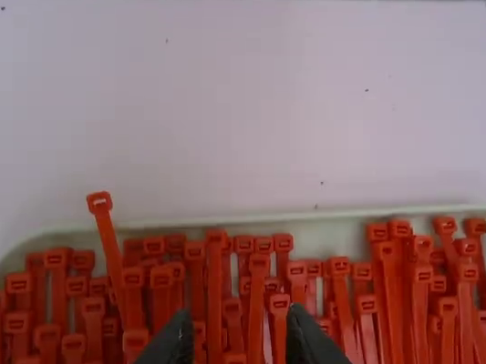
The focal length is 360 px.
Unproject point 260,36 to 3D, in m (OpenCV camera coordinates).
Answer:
(0.010, -0.082, 0.204)

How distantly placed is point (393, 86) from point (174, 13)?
13.0 cm

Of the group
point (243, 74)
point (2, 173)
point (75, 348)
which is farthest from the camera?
point (243, 74)

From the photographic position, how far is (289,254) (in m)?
0.170

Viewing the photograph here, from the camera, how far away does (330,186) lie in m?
0.185

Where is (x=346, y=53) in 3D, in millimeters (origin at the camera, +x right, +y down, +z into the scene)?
(59, -73, 207)

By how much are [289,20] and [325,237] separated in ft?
0.415

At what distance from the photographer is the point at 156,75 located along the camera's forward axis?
0.623ft

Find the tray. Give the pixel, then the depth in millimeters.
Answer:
[323,216], 169 millimeters

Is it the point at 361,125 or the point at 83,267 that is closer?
the point at 83,267

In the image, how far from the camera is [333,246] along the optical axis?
17.1 cm

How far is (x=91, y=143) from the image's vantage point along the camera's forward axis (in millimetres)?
177

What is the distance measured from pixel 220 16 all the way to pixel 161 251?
13.5cm

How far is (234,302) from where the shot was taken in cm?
15.6

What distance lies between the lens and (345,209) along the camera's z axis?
18.2cm

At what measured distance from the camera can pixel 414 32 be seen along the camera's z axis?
216mm

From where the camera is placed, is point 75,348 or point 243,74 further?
point 243,74

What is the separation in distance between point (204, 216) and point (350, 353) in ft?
0.299
